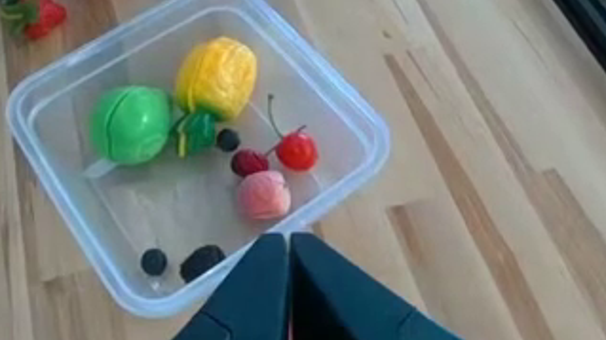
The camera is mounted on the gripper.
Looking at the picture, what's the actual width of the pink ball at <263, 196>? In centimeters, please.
3.1 centimeters
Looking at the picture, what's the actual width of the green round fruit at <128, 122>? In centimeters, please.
5.3 centimeters
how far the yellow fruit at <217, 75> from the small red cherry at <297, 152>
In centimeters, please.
7.0 centimeters
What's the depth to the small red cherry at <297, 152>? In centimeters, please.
39.2 centimeters
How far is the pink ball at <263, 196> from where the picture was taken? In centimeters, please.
37.4 centimeters
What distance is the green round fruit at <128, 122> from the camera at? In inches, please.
15.0 inches
